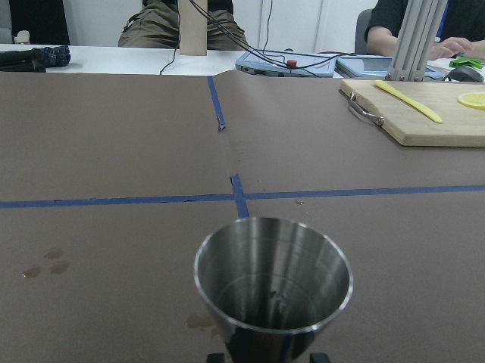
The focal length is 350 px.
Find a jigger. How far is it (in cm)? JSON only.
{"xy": [275, 280], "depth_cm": 14.2}
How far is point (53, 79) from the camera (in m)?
0.599
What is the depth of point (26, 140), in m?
0.414
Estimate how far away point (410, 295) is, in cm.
25.3
